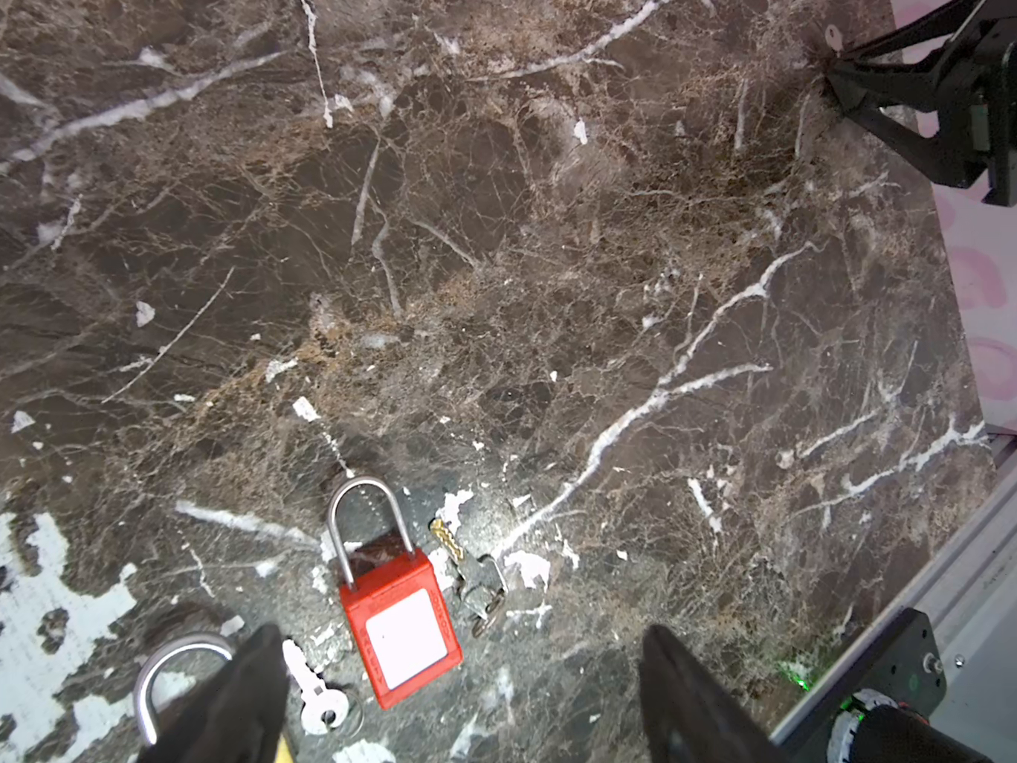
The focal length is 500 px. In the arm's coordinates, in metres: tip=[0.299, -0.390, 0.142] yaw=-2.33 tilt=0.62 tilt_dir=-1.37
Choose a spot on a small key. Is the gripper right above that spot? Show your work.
Small key: pixel (325, 701)
Spot straight below the gripper: (341, 509)
Error right in the picture ≈ -0.005 m
Error up in the picture ≈ -0.078 m
Picture right, in the arm's axes = (cos(yaw), sin(yaw)) = (cos(-2.33), sin(-2.33)) = (-0.688, -0.725)
Picture up, in the arm's axes = (-sin(yaw), cos(yaw)) = (0.725, -0.688)
Move = error right × picture right + error up × picture up = -0.005 × (-0.688, -0.725) + (-0.078) × (0.725, -0.688) = (-0.053, 0.057) m
Goal = tip + move = (0.299, -0.390) + (-0.053, 0.057) = (0.246, -0.333) m
Length of the move = √((-0.053)² + 0.057²) = 0.078 m
Lined up (within 0.02 m)? 0.078 ≥ 0.02, so no
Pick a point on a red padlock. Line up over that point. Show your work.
Red padlock: pixel (395, 608)
Spot straight below the gripper: (341, 509)
Error right in the picture ≈ 0.020 m
Error up in the picture ≈ -0.038 m
Picture right, in the arm's axes = (cos(yaw), sin(yaw)) = (cos(-2.33), sin(-2.33)) = (-0.688, -0.725)
Picture up, in the arm's axes = (-sin(yaw), cos(yaw)) = (0.725, -0.688)
Move = error right × picture right + error up × picture up = 0.020 × (-0.688, -0.725) + (-0.038) × (0.725, -0.688) = (-0.041, 0.012) m
Goal = tip + move = (0.299, -0.390) + (-0.041, 0.012) = (0.258, -0.378) m
Length of the move = √((-0.041)² + 0.012²) = 0.043 m
Lined up to begin with (within 0.02 m)? 0.043 ≥ 0.02, so no
